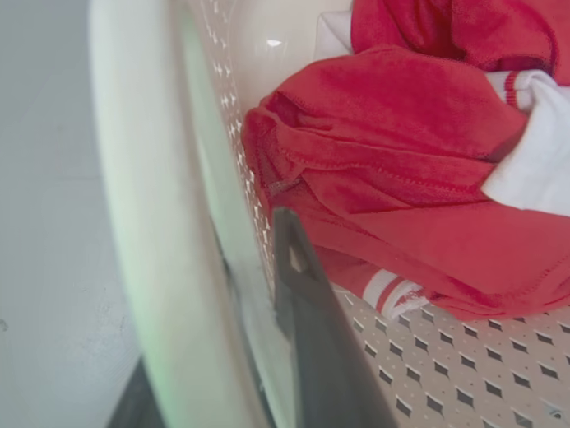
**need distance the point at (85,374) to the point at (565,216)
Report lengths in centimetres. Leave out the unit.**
49.5

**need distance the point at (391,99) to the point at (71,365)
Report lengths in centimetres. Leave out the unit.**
46.6

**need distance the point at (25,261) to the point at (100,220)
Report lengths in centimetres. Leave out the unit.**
9.8

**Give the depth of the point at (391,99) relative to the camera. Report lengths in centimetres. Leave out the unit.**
20.3

